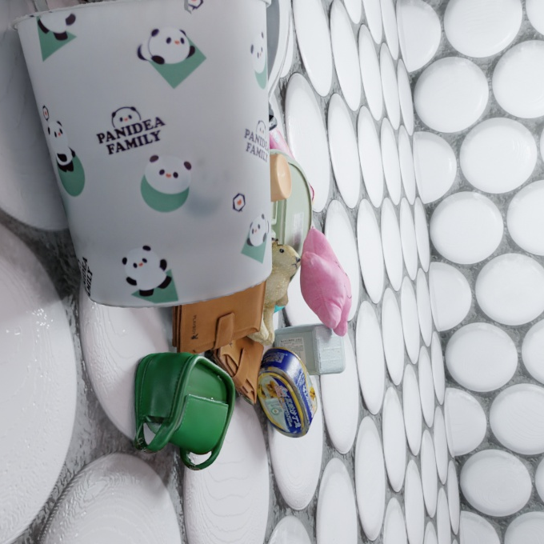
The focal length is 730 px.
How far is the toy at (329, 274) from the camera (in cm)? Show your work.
Endpoints: (313, 227), (342, 336)
Actual size ≈ 17.5 cm
Size in pixels = √((342 - 313)² + (336 - 227)²) = 113 px
Distance from the camera = focal length × actual size / size in pixels = 730 × 17.5 / 113 = 113.1 cm
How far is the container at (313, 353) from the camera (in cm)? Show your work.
Endpoints: (273, 345), (345, 345)
Actual size ≈ 11.9 cm
Size in pixels = 345 - 273 = 72 px
Distance from the camera = focal length × actual size / size in pixels = 730 × 11.9 / 72 = 120.7 cm
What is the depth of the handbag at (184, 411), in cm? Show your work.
Endpoints: (190, 353), (190, 469)
Actual size ≈ 13.1 cm
Size in pixels = 469 - 353 = 116 px
Distance from the camera = focal length × actual size / size in pixels = 730 × 13.1 / 116 = 82.4 cm
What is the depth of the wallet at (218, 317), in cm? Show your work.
Endpoints: (172, 334), (263, 309)
Actual size ≈ 11.5 cm
Size in pixels = √((263 - 172)² + (334 - 309)²) = 94 px
Distance from the camera = focal length × actual size / size in pixels = 730 × 11.5 / 94 = 89.3 cm
